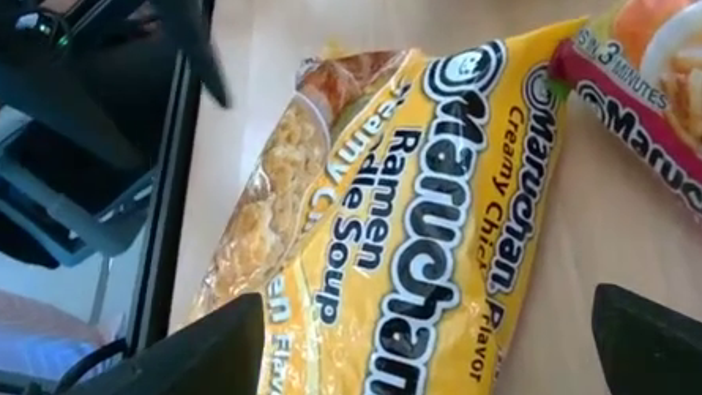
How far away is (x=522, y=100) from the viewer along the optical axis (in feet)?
0.436

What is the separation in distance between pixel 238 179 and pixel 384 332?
0.156 m

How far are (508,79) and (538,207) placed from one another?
34mm

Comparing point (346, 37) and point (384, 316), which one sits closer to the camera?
point (384, 316)

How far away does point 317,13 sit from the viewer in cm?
27.6

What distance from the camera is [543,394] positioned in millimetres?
125

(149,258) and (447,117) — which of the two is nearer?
(447,117)

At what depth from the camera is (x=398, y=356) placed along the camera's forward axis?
11.6 cm

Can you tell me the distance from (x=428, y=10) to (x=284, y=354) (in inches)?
6.17

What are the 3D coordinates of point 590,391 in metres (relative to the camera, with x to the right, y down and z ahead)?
(0.058, 0.047, 0.119)

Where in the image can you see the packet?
[377,259]

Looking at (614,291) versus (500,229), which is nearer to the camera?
(614,291)

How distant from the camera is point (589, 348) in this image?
0.404 feet

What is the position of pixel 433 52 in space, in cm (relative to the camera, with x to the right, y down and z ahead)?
(3.3, -5.7, 20.6)

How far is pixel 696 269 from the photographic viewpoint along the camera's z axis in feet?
0.381

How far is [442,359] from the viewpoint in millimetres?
114

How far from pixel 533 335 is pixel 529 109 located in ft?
0.197

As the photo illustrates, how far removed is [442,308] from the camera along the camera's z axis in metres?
0.117
